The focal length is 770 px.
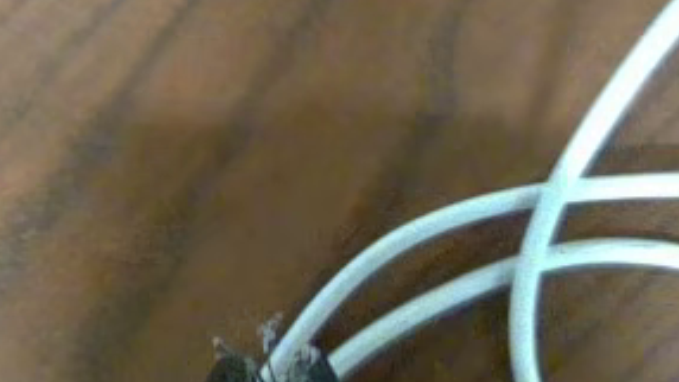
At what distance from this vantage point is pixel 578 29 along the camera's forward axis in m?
0.111

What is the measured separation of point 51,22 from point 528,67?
7.7cm

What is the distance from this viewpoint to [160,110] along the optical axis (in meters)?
0.118

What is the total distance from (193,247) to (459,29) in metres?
0.050

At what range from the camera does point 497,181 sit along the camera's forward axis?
0.355 ft

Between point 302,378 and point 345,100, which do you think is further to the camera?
point 345,100

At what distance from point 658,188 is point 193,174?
0.064 meters

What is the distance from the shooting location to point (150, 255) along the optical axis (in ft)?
0.372

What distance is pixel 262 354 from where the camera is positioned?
0.353ft

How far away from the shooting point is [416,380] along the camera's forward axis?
0.340 ft

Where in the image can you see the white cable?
(620, 191)

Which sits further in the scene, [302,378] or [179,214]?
[179,214]

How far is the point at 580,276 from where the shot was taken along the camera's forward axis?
10.4 cm

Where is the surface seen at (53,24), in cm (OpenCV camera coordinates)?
(-4.8, -2.8, 12.5)

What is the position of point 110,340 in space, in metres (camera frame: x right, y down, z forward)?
(-0.034, 0.022, 0.112)

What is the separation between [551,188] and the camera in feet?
0.344

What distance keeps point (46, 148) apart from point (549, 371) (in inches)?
3.20
